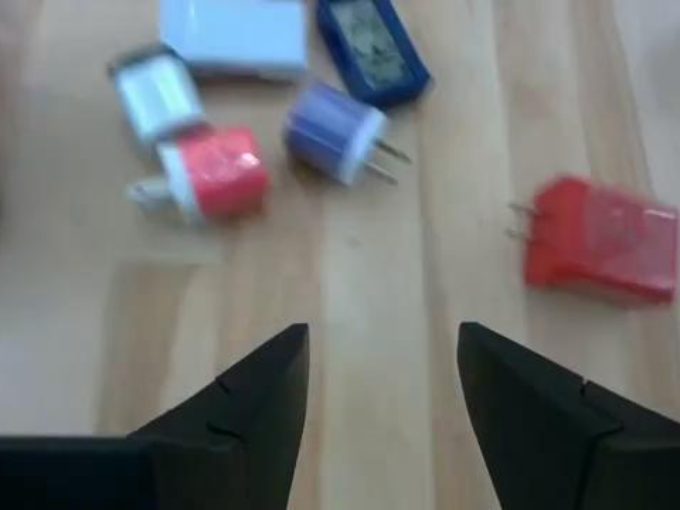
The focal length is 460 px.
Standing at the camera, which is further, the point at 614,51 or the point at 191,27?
the point at 614,51

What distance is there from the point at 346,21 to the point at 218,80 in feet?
0.212

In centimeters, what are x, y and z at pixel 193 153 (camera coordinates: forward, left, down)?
(16.9, 5.4, -3.7)

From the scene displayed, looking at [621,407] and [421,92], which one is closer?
[621,407]

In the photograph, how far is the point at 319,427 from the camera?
0.179 metres

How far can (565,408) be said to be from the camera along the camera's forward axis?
0.064m

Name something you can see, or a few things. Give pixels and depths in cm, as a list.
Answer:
- red plug block (599, 240): 18.7 cm

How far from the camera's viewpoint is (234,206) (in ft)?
0.577

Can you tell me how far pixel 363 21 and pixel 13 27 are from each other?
15.6 centimetres

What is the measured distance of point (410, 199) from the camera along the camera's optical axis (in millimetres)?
209

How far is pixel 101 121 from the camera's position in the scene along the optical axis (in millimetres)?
198

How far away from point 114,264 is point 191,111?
0.224ft

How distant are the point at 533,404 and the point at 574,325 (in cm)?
15.2

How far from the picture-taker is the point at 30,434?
6.51 inches

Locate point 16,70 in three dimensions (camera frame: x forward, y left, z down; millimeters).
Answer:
(199, 140, -80)

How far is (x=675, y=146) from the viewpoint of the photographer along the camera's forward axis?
23.7 cm

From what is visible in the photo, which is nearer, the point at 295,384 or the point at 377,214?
the point at 295,384

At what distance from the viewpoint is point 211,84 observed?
209 millimetres
